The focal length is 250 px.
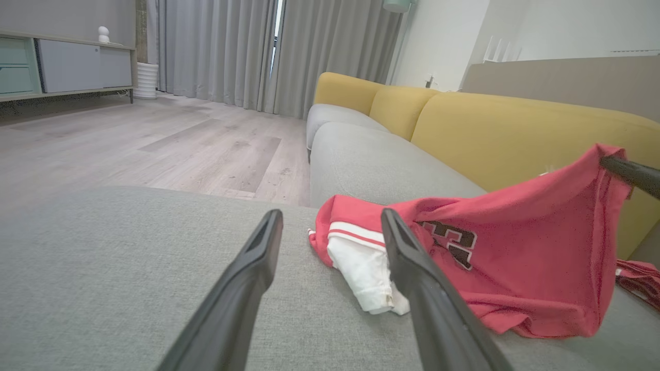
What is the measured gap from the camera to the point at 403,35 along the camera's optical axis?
2936mm

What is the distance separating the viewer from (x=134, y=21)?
91.56 inches

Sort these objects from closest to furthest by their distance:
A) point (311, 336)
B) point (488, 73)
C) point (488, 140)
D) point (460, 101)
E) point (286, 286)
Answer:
point (311, 336) < point (286, 286) < point (488, 140) < point (460, 101) < point (488, 73)

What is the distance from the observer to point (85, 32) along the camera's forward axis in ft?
6.445

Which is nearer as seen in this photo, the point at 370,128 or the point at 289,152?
the point at 370,128

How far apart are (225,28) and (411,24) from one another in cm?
217.2

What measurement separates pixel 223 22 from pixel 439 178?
3.353m

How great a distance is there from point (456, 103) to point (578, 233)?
46.19 inches

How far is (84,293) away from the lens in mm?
190

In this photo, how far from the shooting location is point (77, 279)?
19.9 cm

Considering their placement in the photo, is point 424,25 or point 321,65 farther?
point 321,65

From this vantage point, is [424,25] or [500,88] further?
[424,25]

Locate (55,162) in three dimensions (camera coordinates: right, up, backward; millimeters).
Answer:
(-1205, 155, -1047)

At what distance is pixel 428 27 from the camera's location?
2.346 m

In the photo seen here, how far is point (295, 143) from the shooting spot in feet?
7.227

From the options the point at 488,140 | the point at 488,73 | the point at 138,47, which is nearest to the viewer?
the point at 488,140

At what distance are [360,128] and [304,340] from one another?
1300 mm

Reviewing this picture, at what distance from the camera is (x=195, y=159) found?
4.639 ft

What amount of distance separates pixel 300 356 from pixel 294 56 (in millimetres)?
3556

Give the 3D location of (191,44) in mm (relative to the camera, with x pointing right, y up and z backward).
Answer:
(-1675, 1851, -2957)

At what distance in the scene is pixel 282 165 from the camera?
162.8 centimetres

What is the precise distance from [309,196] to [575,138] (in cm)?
101.9

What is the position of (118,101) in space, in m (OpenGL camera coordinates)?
(-1.918, 0.870, -2.205)
